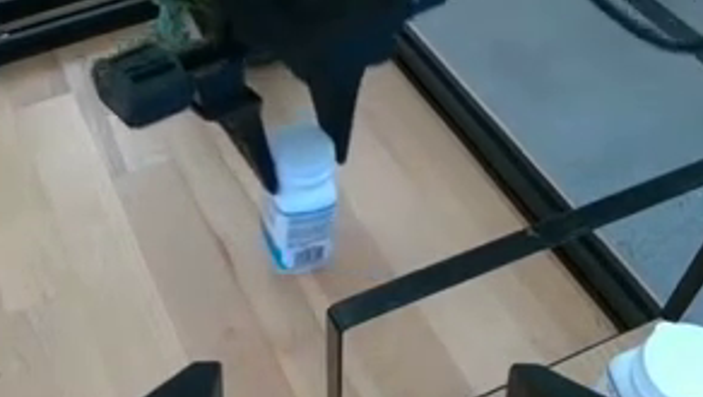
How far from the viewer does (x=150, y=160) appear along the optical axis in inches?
22.24

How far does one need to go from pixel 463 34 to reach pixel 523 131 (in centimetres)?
36.9

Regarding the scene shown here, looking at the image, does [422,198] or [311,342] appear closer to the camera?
[311,342]

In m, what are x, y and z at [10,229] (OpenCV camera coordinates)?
(-0.235, 0.021, 0.519)

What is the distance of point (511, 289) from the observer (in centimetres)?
49.6

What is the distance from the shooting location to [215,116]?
0.378 m

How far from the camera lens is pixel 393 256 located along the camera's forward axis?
51.2cm

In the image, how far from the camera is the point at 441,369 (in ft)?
1.498

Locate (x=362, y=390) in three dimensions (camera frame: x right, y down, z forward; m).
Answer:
(0.006, 0.112, 0.445)

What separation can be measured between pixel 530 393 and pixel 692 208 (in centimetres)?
168.3

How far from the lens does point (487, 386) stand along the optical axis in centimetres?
45.0

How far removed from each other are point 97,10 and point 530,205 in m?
0.393

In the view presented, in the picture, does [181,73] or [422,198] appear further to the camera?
[422,198]

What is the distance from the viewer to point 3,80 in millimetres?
621

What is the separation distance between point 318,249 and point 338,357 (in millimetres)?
208

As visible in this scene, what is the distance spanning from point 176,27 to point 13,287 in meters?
0.264

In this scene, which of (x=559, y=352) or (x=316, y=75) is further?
(x=559, y=352)

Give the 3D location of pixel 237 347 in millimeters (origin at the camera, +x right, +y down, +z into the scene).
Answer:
(-70, 90, 463)

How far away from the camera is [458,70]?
1961 millimetres

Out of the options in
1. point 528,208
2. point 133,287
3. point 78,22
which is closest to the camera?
point 133,287

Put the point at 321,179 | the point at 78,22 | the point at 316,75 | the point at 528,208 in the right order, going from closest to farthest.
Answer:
the point at 316,75 → the point at 321,179 → the point at 528,208 → the point at 78,22

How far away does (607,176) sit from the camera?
1.741m

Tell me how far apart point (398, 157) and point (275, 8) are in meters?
0.236
